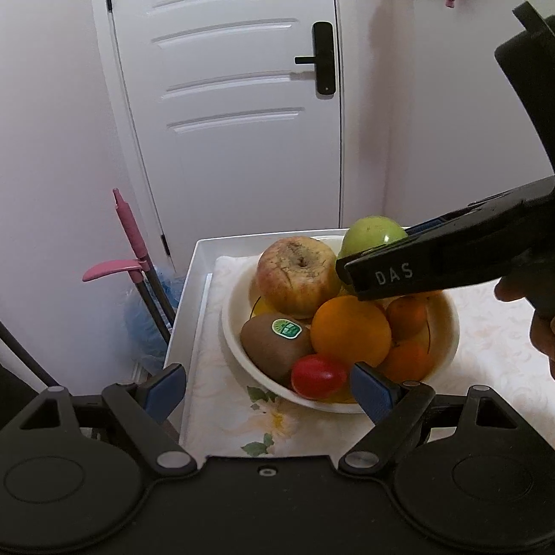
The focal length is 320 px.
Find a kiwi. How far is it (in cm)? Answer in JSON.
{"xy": [273, 346], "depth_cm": 21.6}
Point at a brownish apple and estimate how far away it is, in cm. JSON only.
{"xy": [296, 276], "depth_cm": 24.0}
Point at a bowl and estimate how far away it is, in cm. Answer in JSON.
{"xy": [454, 337], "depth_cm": 21.4}
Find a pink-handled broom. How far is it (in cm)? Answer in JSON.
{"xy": [132, 239], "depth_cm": 42.8}
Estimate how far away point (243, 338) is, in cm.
23.3
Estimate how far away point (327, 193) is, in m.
1.194
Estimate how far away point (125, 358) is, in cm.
100.3
